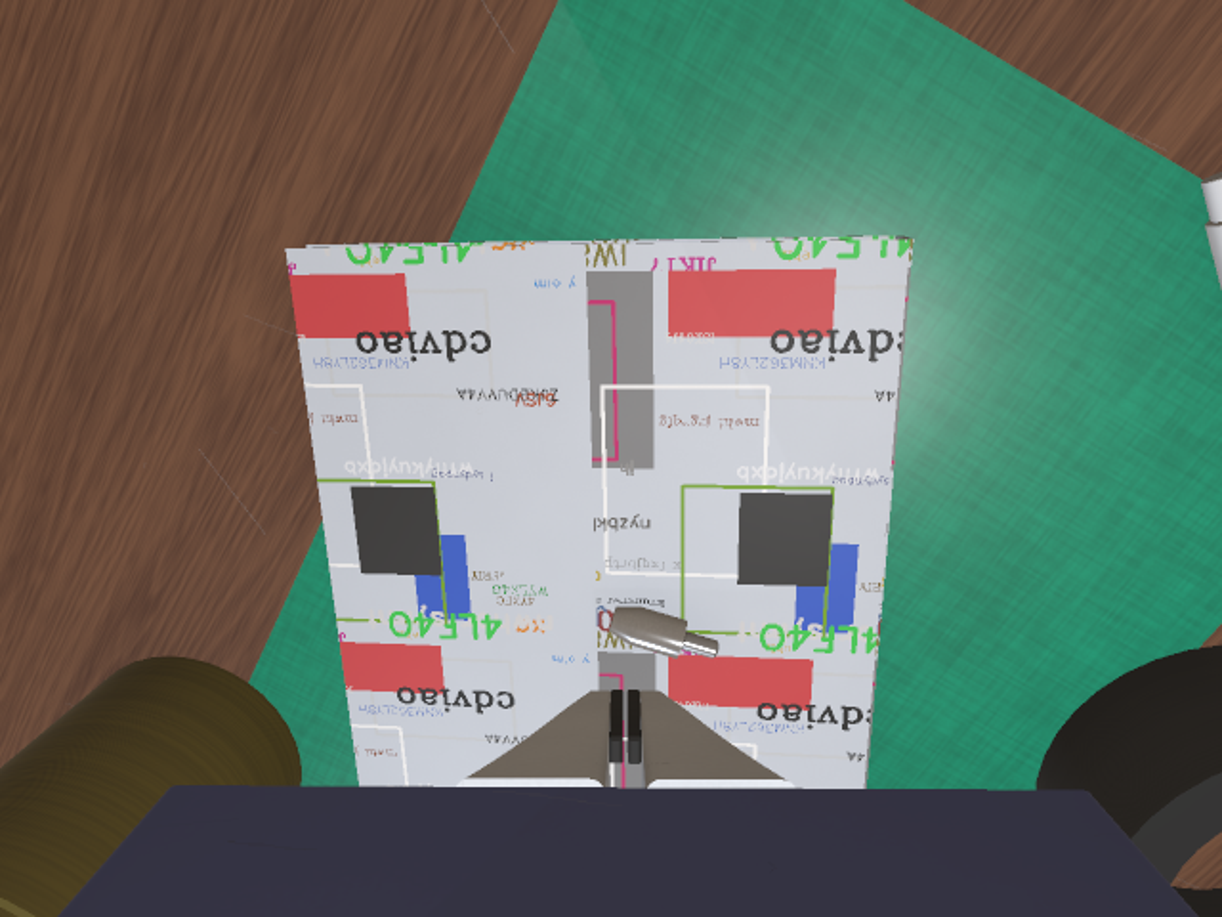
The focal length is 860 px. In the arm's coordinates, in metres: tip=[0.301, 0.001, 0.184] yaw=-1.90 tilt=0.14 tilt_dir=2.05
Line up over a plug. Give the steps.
Plug: pixel (659, 633)
Going straight down, the gripper lands at: (654, 518)
Gap right in the picture ≈ 0.002 m
Gap up in the picture ≈ -0.031 m
Picture right, in the arm's axes = (cos(yaw), sin(yaw)) = (cos(-1.90), sin(-1.90)) = (-0.323, -0.946)
Picture up, in the arm's axes = (-sin(yaw), cos(yaw)) = (0.946, -0.323)
Move = gap right × picture right + gap up × picture up = 0.002 × (-0.323, -0.946) + (-0.031) × (0.946, -0.323) = (-0.030, 0.008) m
New position = tip + move = (0.301, 0.001) + (-0.030, 0.008) = (0.271, 0.009) m
Distance to move = √((-0.030)² + 0.008²) = 0.031 m
Lined up already (within 0.02 m)? 0.031 ≥ 0.02, so no
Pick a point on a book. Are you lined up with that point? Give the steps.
Book: pixel (604, 486)
Going straight down, the gripper lands at: (654, 518)
Gap right in the picture ≈ -0.015 m
Gap up in the picture ≈ 0.010 m
Picture right, in the arm's axes = (cos(yaw), sin(yaw)) = (cos(-1.90), sin(-1.90)) = (-0.323, -0.946)
Picture up, in the arm's axes = (-sin(yaw), cos(yaw)) = (0.946, -0.323)
Move = gap right × picture right + gap up × picture up = -0.015 × (-0.323, -0.946) + 0.010 × (0.946, -0.323) = (0.014, 0.011) m
New position = tip + move = (0.301, 0.001) + (0.014, 0.011) = (0.315, 0.012) m
Distance to move = √(0.014² + 0.011²) = 0.018 m
Lined up (within 0.02 m)? 0.018 < 0.02, so yes
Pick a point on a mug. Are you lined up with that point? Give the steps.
Mug: pixel (126, 770)
Going straight down, the gripper lands at: (654, 518)
Gap right in the picture ≈ -0.150 m
Gap up in the picture ≈ -0.067 m
Picture right, in the arm's axes = (cos(yaw), sin(yaw)) = (cos(-1.90), sin(-1.90)) = (-0.323, -0.946)
Picture up, in the arm's axes = (-sin(yaw), cos(yaw)) = (0.946, -0.323)
Move = gap right × picture right + gap up × picture up = -0.150 × (-0.323, -0.946) + (-0.067) × (0.946, -0.323) = (-0.015, 0.164) m
New position = tip + move = (0.301, 0.001) + (-0.015, 0.164) = (0.286, 0.165) m
Distance to move = √((-0.015)² + 0.164²) = 0.165 m
Lined up (within 0.02 m)? 0.165 ≥ 0.02, so no
